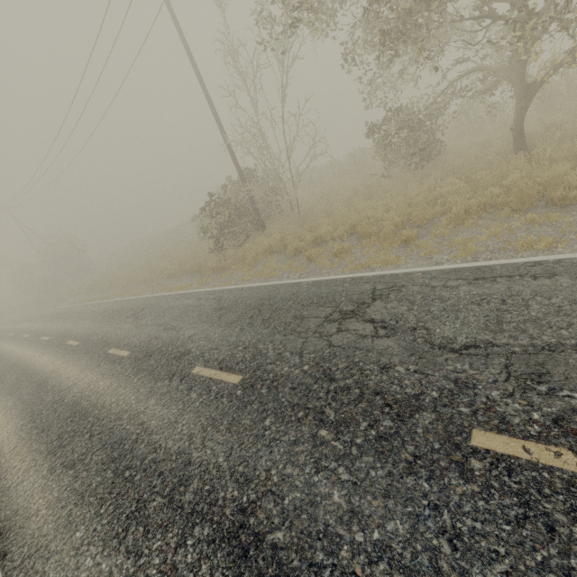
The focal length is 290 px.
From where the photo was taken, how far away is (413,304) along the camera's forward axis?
4992mm

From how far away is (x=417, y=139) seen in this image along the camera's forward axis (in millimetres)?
11938

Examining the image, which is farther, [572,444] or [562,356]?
[562,356]

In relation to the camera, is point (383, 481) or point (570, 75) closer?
point (383, 481)

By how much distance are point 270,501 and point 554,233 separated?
6621 millimetres

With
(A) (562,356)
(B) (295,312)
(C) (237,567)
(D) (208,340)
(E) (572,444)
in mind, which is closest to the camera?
(E) (572,444)

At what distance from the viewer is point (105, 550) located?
11.2 ft

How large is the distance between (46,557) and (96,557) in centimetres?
96

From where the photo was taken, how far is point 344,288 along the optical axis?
258 inches

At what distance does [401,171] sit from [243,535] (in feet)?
53.0

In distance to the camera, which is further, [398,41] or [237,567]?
[398,41]

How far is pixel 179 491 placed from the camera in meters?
3.64

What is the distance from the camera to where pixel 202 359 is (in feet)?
20.6

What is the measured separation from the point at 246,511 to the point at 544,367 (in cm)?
353

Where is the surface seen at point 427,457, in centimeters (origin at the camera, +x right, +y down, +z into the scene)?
(134, 163, 279)

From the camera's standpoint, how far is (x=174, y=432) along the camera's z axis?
182 inches

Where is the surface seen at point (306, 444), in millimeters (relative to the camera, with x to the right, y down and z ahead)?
(221, 1867, 3443)

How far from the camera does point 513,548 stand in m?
2.06

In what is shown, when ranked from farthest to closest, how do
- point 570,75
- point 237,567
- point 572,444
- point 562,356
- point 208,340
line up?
point 570,75 > point 208,340 > point 562,356 > point 237,567 > point 572,444

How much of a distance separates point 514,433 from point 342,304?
3.59 m

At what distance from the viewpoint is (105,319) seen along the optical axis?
13.3m

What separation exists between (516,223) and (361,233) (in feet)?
12.6
